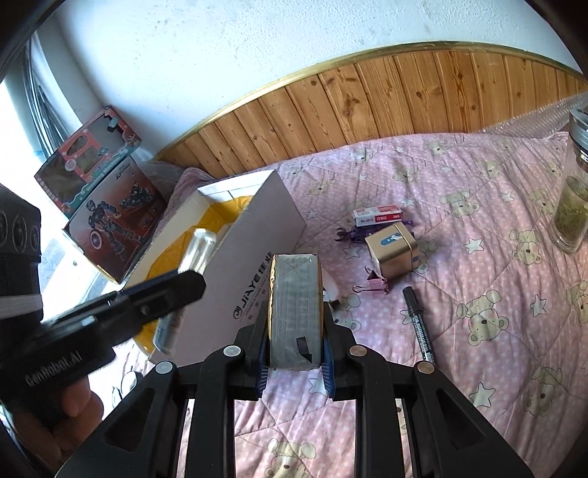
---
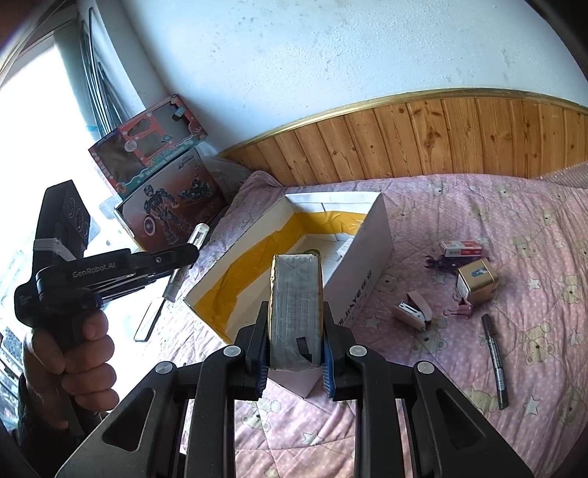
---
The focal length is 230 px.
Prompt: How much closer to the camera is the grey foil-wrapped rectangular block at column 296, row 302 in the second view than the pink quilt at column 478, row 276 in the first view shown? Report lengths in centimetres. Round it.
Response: 10cm.

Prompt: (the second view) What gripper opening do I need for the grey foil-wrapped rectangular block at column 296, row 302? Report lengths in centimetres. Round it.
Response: Roughly 2cm.

